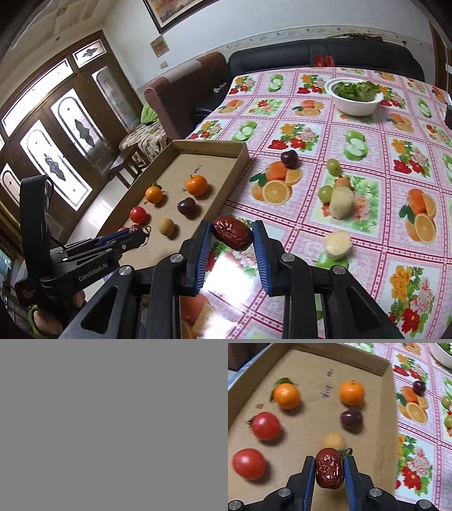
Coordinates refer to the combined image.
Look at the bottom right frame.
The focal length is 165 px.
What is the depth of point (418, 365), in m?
0.355
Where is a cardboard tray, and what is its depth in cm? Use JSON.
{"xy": [388, 369], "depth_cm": 27.6}
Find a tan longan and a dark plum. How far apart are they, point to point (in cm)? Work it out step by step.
Tan longan: pixel (334, 441), depth ≈ 17.3 cm
Dark plum: pixel (351, 418), depth ≈ 19.8 cm
Gap in the image plane ≈ 3.2 cm
Depth gap = 19.8 − 17.3 = 2.5 cm
Total distance = √(gap in the image plane² + depth gap²) = √(3.2² + 2.5²) = 4.1 cm
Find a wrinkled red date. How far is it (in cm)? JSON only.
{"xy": [329, 470], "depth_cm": 11.2}
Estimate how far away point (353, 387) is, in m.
0.219
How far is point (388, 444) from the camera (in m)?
0.187
